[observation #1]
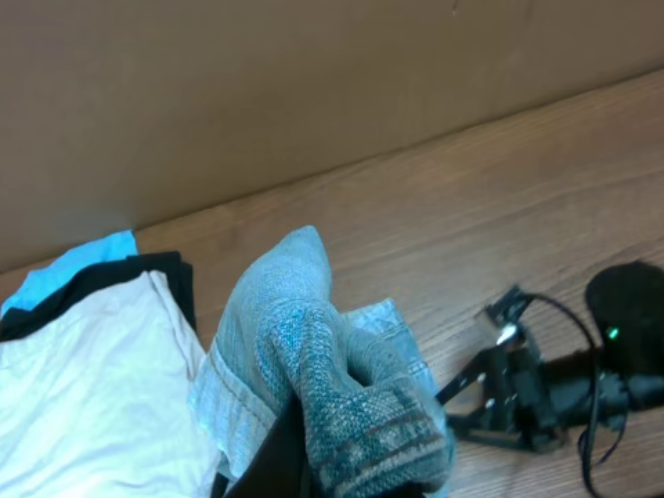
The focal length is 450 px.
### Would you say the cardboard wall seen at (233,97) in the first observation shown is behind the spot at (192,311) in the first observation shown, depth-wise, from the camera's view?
nope

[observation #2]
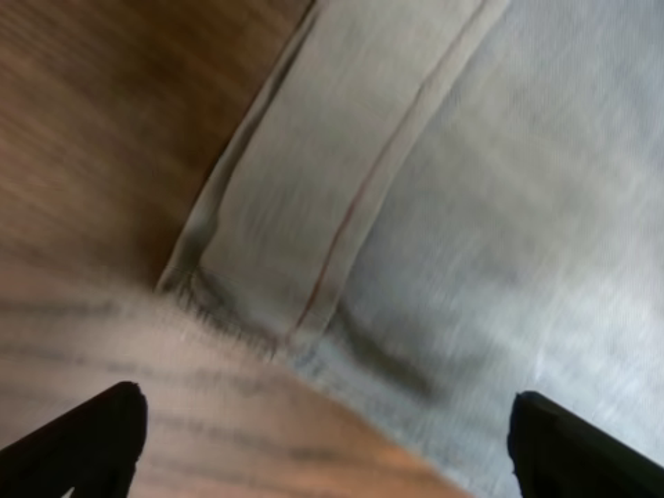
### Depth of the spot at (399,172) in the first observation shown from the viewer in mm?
680 mm

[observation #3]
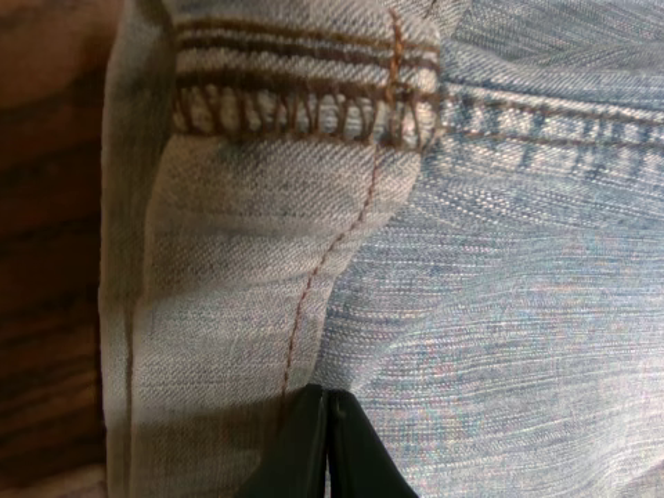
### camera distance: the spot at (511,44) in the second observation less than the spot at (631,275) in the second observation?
yep

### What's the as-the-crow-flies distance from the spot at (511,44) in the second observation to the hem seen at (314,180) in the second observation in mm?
58 mm

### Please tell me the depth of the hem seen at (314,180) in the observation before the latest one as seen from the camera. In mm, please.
113 mm

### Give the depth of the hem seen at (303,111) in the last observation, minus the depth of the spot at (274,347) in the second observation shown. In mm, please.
-48 mm

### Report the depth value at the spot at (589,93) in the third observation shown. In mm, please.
103 mm

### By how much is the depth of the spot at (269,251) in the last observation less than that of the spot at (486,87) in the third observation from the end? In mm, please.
540 mm

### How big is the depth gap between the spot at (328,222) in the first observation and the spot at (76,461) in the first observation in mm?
163 mm

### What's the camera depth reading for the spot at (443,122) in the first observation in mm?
668 mm

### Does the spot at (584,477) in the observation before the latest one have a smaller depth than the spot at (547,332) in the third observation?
yep

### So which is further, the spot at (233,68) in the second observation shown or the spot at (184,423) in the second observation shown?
the spot at (184,423) in the second observation shown

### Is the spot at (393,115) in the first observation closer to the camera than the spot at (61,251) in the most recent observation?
nope

